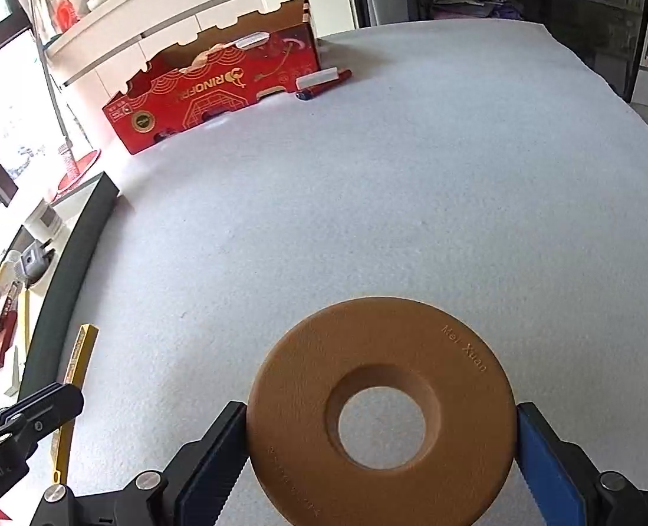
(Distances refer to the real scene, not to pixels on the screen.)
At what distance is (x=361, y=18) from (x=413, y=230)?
3.229 ft

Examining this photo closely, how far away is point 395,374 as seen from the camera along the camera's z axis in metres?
0.11

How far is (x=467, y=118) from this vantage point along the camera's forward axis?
30.2 cm

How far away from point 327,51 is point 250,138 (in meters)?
0.25

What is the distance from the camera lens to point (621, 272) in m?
0.17

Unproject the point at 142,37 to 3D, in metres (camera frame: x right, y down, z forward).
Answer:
(-0.748, -0.899, 1.106)

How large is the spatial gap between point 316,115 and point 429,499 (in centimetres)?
36.3

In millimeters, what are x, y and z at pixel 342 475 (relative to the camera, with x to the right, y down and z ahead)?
(3, 57, 87)

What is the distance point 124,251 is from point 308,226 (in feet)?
0.62

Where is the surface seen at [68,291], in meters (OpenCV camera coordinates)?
(-0.247, 0.017, 0.285)

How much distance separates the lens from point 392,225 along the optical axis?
0.24 m

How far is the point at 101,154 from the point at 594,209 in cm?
68.5

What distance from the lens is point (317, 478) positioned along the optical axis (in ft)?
0.29

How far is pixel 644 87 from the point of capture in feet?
3.22

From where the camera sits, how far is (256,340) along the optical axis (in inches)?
8.28

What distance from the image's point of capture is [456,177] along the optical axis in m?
0.25

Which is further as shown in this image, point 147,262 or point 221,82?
point 221,82

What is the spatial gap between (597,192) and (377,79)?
28.2 centimetres

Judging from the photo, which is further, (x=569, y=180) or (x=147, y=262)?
(x=147, y=262)

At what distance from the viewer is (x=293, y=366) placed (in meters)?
0.11

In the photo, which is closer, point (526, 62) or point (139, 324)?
point (139, 324)

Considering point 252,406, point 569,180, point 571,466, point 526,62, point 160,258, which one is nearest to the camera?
point 571,466

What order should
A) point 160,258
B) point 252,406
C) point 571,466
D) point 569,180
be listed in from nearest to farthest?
point 571,466
point 252,406
point 569,180
point 160,258
